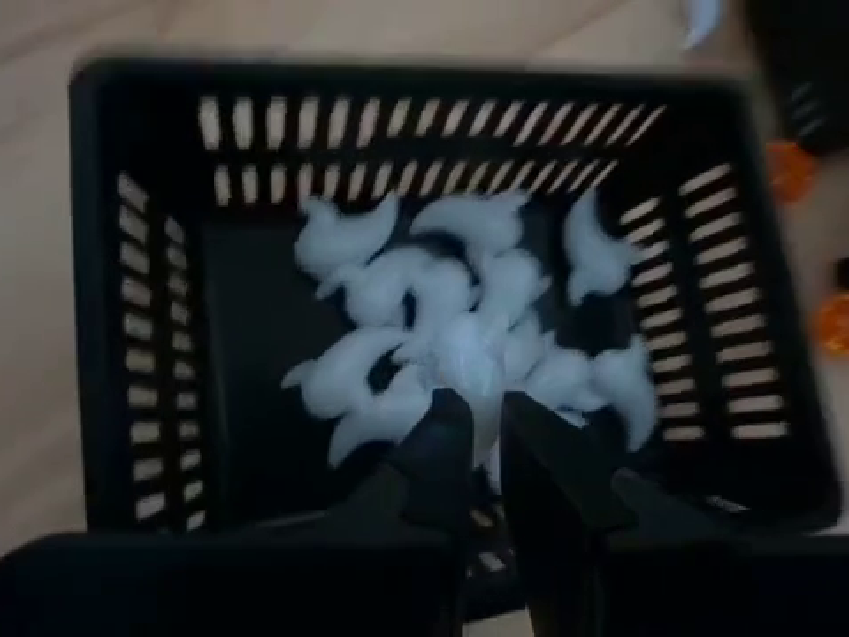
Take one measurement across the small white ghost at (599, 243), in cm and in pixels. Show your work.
Physical size ≈ 3.1 cm
Endpoints: (596, 196), (603, 293)
Apparent size = sqrt((603 - 596)^2 + (293 - 196)^2) = 97 px
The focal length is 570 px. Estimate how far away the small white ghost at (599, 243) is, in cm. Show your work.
Depth = focal length * physical size / apparent size = 570 * 3.1 / 97 = 18.2 cm
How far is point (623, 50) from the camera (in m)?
0.208
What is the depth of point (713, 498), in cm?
15.2
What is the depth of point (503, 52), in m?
0.193
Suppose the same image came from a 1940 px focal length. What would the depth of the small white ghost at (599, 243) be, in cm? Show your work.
Depth = focal length * physical size / apparent size = 1940 * 3.1 / 97 = 62.0 cm
